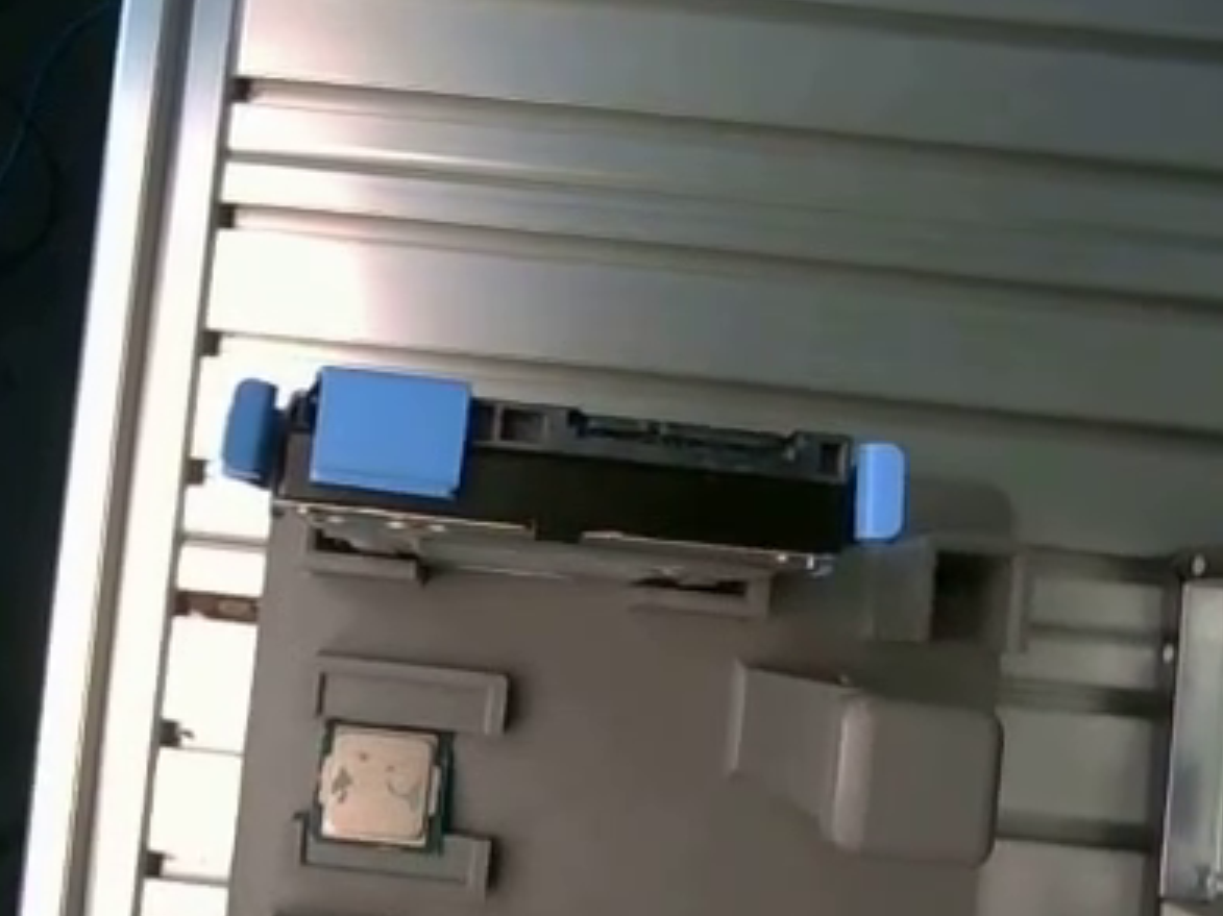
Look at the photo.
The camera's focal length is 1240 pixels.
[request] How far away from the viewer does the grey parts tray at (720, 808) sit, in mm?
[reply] 362 mm
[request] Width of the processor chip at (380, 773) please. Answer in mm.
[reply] 34 mm
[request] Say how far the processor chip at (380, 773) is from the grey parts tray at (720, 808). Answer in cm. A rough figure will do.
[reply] 10 cm
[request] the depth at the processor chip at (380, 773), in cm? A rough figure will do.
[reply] 36 cm
